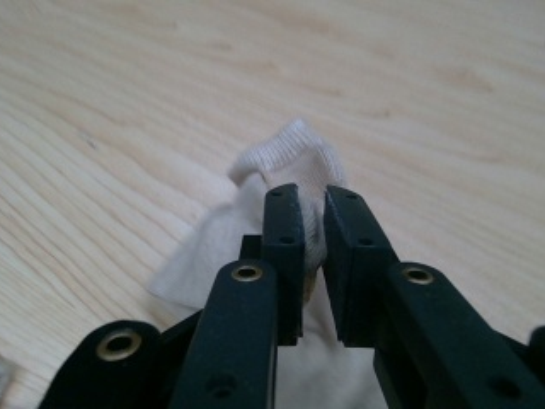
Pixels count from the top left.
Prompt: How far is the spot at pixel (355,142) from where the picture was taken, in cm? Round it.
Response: 21 cm.

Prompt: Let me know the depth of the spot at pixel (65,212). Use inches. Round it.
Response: 7 in.

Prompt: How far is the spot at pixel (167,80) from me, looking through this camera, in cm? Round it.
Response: 24 cm.

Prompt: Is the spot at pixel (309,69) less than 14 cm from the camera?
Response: No.

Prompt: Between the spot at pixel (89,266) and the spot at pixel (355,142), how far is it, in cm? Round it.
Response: 15 cm.

